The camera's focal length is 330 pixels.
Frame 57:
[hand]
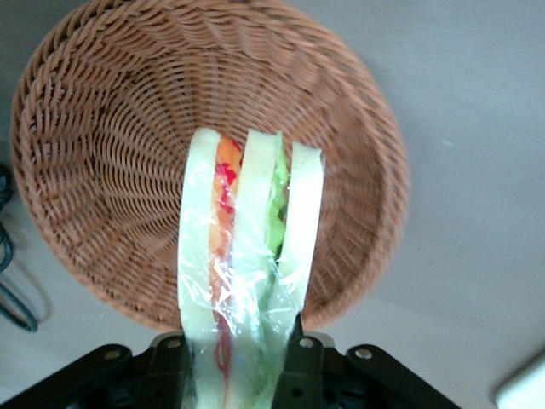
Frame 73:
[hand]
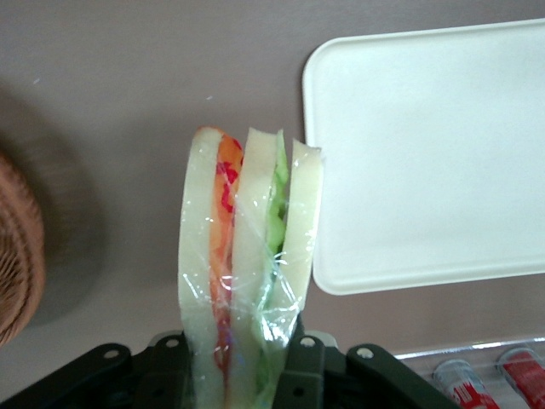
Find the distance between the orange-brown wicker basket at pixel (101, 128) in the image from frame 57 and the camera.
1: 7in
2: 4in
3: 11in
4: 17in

3: 11in

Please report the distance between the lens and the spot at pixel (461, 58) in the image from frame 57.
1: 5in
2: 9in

2: 9in

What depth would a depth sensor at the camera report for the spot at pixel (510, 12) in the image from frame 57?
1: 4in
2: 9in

2: 9in

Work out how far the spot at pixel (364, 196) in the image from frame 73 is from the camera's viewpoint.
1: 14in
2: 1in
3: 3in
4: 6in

1: 14in

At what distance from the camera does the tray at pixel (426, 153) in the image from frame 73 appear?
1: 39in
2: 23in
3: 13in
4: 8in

3: 13in

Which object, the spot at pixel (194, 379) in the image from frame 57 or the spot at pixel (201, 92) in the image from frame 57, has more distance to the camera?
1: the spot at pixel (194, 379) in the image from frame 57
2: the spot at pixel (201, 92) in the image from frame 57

2: the spot at pixel (201, 92) in the image from frame 57

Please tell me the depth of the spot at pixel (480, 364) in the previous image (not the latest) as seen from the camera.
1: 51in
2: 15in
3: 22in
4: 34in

2: 15in

